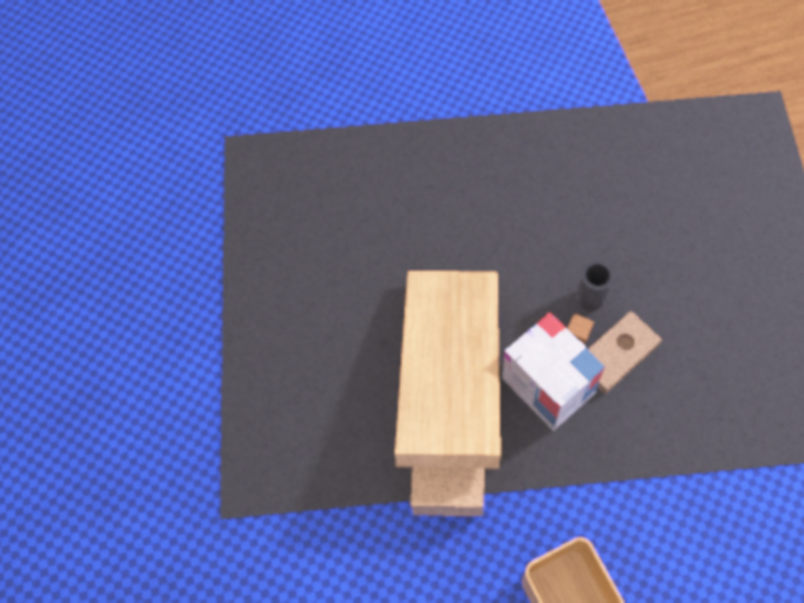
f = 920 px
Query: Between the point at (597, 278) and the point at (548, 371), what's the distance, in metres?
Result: 0.146
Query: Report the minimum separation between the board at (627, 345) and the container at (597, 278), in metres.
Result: 0.027
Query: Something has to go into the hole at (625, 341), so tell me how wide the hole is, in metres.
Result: 0.019
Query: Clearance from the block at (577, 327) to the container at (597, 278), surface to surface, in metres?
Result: 0.018
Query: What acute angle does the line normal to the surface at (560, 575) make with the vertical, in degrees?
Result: 0
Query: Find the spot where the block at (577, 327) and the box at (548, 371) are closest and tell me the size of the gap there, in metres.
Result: 0.019
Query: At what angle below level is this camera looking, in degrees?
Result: 65
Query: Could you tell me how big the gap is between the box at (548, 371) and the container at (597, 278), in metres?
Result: 0.056
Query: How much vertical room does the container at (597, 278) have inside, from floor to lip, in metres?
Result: 0.053
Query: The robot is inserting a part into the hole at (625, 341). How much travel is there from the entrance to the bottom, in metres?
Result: 0.011
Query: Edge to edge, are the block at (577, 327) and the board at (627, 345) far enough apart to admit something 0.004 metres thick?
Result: Yep.
